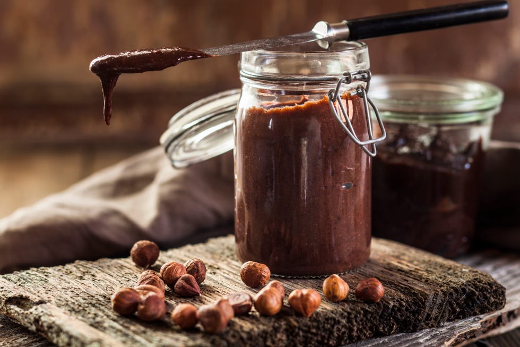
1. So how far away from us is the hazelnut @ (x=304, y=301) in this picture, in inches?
~19.5 inches
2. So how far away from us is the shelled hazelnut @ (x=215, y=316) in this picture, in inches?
~18.7 inches
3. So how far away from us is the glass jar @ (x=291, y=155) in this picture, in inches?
~20.9 inches
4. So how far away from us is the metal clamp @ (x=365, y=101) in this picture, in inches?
~21.2 inches
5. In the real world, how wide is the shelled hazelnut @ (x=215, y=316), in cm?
~1.4 centimetres
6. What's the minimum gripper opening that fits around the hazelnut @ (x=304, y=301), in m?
~0.016 metres
